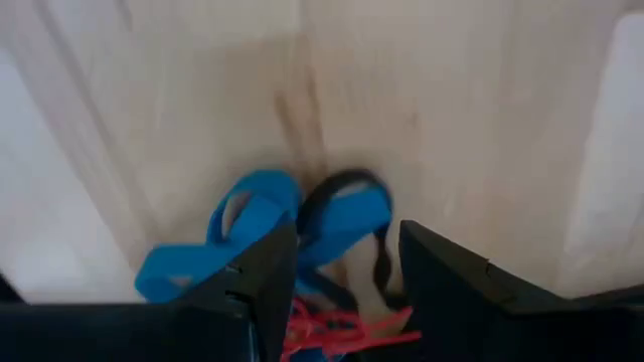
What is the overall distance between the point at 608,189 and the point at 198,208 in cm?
23.2

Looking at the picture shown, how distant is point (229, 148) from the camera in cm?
15.9

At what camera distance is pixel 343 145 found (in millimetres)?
162

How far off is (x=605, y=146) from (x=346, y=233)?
0.15 m

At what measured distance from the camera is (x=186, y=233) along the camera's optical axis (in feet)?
0.59

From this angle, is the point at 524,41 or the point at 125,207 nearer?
the point at 524,41

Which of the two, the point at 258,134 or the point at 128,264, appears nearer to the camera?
the point at 258,134

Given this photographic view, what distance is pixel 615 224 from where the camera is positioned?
0.664ft

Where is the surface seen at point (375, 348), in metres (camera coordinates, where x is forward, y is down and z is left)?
(0.221, 0.114, -0.037)

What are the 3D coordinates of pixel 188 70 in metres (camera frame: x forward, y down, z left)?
(0.141, -0.047, 0.057)

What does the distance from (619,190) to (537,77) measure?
96 millimetres

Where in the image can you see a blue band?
(176,272)

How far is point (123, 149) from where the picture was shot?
0.15 m

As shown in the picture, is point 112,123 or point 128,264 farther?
point 128,264

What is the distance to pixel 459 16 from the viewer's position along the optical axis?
0.14 meters

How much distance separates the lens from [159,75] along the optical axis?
0.461 ft

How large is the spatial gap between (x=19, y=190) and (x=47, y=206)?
1.4 centimetres

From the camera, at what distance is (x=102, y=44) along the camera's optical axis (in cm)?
13.3

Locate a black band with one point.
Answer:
(346, 175)
